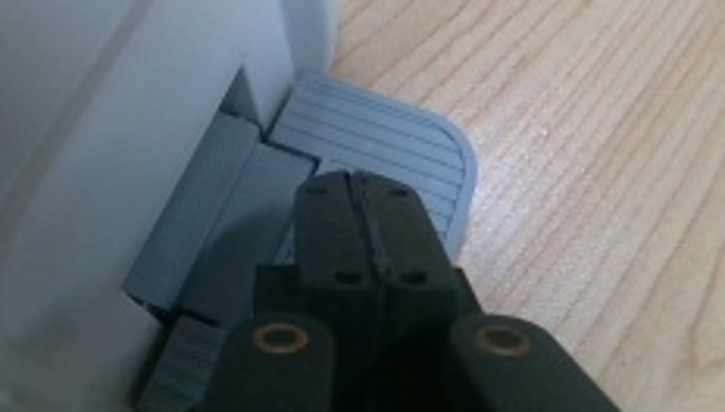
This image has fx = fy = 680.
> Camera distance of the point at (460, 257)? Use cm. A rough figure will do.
13cm
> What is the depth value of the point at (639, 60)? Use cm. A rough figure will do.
14cm
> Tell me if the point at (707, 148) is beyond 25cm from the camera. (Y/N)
N
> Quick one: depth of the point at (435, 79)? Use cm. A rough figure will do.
14cm
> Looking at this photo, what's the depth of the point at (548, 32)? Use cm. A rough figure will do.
15cm
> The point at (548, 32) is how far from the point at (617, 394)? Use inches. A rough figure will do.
3in
